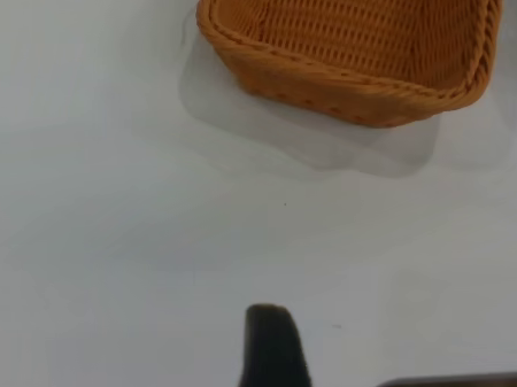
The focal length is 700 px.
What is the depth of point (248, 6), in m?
0.57
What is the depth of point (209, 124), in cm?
56.2
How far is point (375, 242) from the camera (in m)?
0.51
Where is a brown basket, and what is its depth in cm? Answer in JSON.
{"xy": [352, 10], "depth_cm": 60.1}
